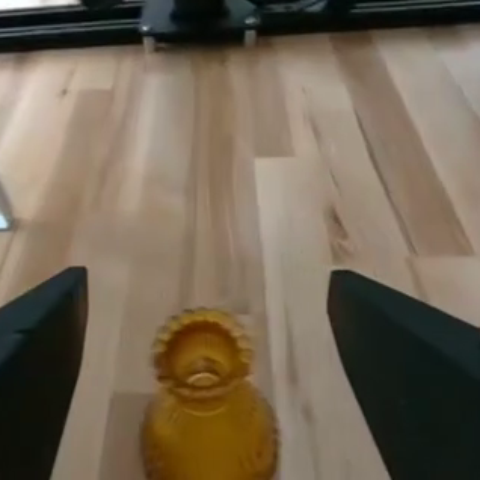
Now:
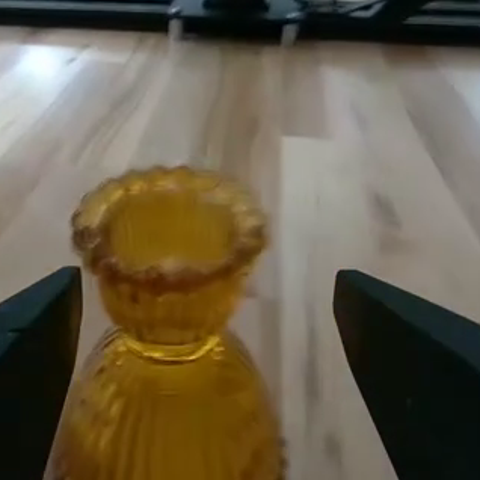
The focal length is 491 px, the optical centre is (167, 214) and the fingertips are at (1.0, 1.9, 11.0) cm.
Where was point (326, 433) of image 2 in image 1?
[303, 405]
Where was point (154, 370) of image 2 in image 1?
[196, 421]
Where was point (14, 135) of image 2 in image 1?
[41, 186]
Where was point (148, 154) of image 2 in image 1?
[153, 195]
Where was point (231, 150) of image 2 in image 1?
[216, 178]
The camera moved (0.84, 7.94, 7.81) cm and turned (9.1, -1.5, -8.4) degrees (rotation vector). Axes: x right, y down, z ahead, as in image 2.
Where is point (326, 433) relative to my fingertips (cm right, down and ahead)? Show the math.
In image 1: (303, 405)
Lens distortion: small
Corrected for the turn = (303, 405) rotated by (-9.1, 1.5, 8.4) degrees = (291, 524)
Parallax in y = 524 - 433 = 91 px
Pixels from centre = 524 - 214 = 310 px
Depth = (focal length * move down - pixels from centre * move ahead) / parallax = (491 * 7.94 - 310 * 7.81) / 91 = (3898.54 - 2421.1) / 91 = 1477.44 / 91 = 16.2 cm
Right of the camera = (x - centre x) * depth / focal length = (326 - 167) * 16.2 / 491 = 5.2 cm
Down from the camera = (y - centre y) * depth / focal length = (433 - 214) * 16.2 / 491 = 7.2 cm
From the fingertips = (right, down, depth) - fingertips = (5.2, 7.2, 16.2) - (1.0, 1.9, 11.0) = (4.2, 5.3, 5.2) cm
Between the fingers? no
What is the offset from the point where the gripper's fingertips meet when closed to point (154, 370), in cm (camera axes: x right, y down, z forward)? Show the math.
In image 1: (196, 421)
Lens distortion: small
Corrected for the turn = (196, 421) rotated by (-9.1, 1.5, 8.4) degrees = (173, 524)
Parallax in y = 524 - 370 = 154 px
Pixels from centre = 524 - 214 = 310 px
Depth = (focal length * move down - pixels from centre * move ahead) / parallax = (491 * 7.94 - 310 * 7.81) / 154 = (3898.54 - 2421.1) / 154 = 1477.44 / 154 = 9.6 cm
Right of the camera = (x - centre x) * depth / focal length = (154 - 167) * 9.6 / 491 = -0.3 cm
Down from the camera = (y - centre y) * depth / focal length = (370 - 214) * 9.6 / 491 = 3.1 cm
From the fingertips = (right, down, depth) - fingertips = (-0.3, 3.1, 9.6) - (1.0, 1.9, 11.0) = (-1.3, 1.2, -1.4) cm
Between the fingers? yes
